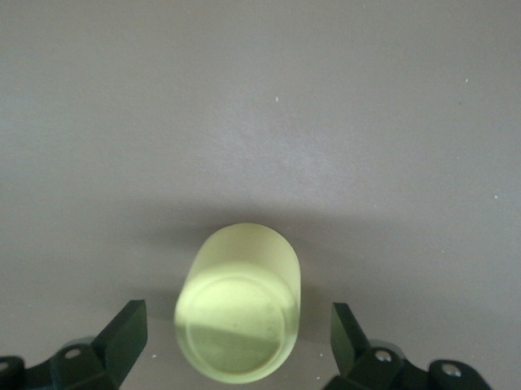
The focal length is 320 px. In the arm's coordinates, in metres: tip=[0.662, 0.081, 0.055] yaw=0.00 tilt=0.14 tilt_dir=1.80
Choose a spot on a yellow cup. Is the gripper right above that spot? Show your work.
Yellow cup: pixel (238, 308)
Where the gripper would land: (241, 310)
Offset right in the image ≈ 0.001 m
Offset up in the image ≈ 0.010 m
Image right, in the arm's axes = (cos(yaw), sin(yaw)) = (cos(0.00), sin(0.00)) = (1.000, 0.000)
Image up, in the arm's axes = (-sin(yaw), cos(yaw)) = (0.000, 1.000)
Move = offset right × image right + offset up × image up = 0.001 × (1.000, 0.000) + 0.010 × (0.000, 1.000) = (0.001, 0.010) m
Goal = tip + move = (0.662, 0.081) + (0.001, 0.010) = (0.663, 0.091) m
Length of the move = √(0.001² + 0.010²) = 0.010 m
Lined up (within 0.02 m)? 0.010 < 0.02, so yes
